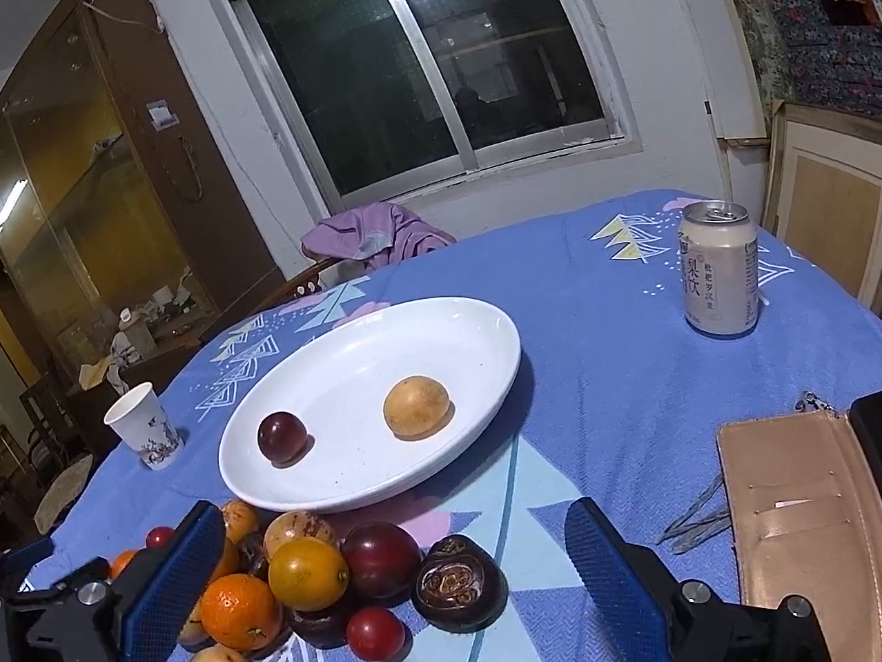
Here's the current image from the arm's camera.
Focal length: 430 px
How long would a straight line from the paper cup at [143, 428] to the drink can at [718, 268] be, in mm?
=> 543 millimetres
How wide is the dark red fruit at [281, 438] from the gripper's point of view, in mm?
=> 40 millimetres
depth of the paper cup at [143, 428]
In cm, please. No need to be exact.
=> 40 centimetres
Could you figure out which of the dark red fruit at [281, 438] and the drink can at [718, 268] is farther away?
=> the dark red fruit
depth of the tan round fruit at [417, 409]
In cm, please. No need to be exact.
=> 28 centimetres
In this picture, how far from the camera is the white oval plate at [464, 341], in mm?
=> 363 millimetres
